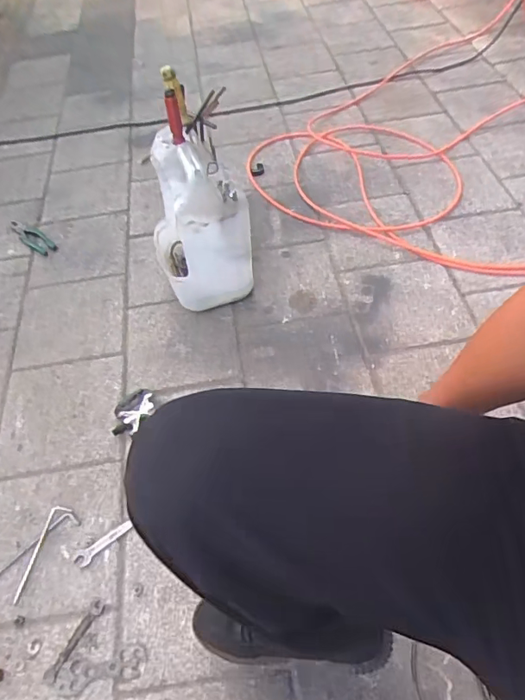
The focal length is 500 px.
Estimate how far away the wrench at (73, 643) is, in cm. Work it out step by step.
Edges: (102, 601), (47, 682)
Actual span across the line of sight ≈ 14.8 cm
Span in the image = √((102 - 47)² + (682 - 601)²) = 98 px
Distance from the camera = focal length · actual span / span in the image = 500 · 14.8 / 98 = 75.5 cm
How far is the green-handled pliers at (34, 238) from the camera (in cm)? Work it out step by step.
Edges: (11, 221), (49, 253)
Actual span across the line of sight ≈ 13.1 cm
Span in the image = √((49 - 11)² + (253 - 221)²) = 50 px
Distance from the camera = focal length · actual span / span in the image = 500 · 13.1 / 50 = 131.0 cm
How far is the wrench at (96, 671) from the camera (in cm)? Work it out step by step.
Edges: (53, 683), (147, 655)
Actual span across the line of sight ≈ 14.4 cm
Span in the image = √((147 - 53)² + (683 - 655)²) = 98 px
Distance from the camera = focal length · actual span / span in the image = 500 · 14.4 / 98 = 73.5 cm
